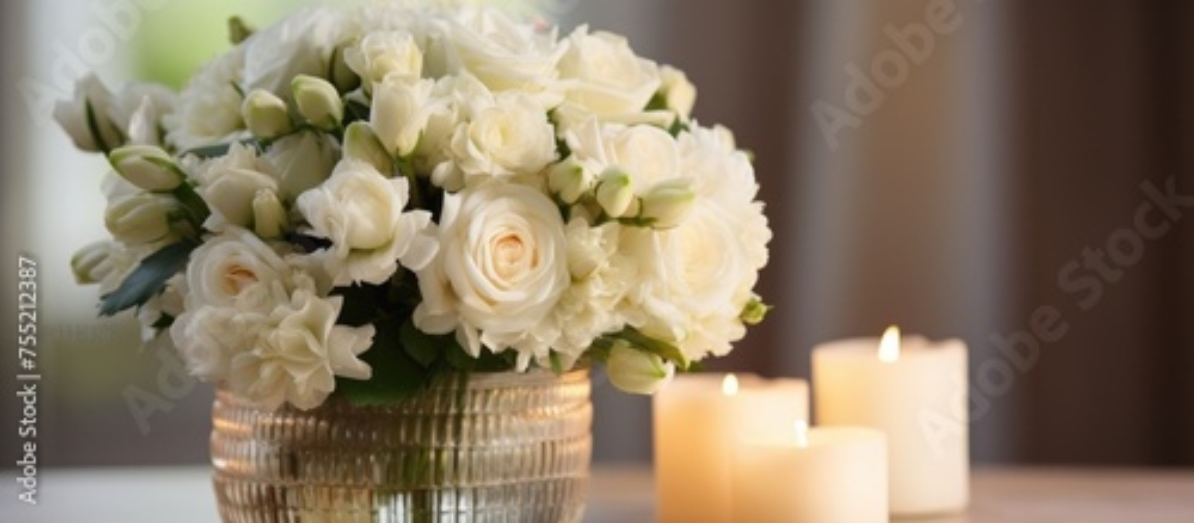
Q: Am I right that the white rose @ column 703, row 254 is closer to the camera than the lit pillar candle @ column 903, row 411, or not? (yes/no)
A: Yes.
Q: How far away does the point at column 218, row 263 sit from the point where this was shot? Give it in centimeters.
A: 110.4 centimeters.
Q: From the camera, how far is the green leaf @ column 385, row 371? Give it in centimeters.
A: 112.3 centimeters.
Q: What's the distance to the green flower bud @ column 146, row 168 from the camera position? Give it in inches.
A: 44.3 inches.
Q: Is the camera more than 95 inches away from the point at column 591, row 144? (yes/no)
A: No.
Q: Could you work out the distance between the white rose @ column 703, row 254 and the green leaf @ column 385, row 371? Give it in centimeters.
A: 14.7 centimeters.
